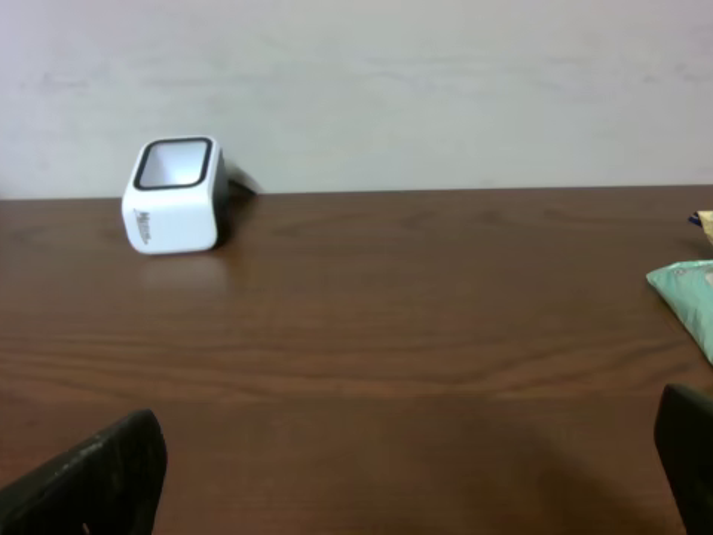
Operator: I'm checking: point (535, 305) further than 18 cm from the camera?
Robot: yes
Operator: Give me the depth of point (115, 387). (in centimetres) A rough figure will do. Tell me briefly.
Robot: Seen from the camera, point (115, 387) lies at a depth of 35 cm.
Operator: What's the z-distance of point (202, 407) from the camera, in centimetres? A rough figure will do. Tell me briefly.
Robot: From the viewpoint of this photo, point (202, 407) is 33 cm away.
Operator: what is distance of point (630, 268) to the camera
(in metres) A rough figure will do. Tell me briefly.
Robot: In this image, the depth of point (630, 268) is roughly 0.43 m.
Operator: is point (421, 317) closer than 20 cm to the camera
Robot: no
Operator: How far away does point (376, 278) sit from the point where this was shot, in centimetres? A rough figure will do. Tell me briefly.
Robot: The range from the camera to point (376, 278) is 44 cm.
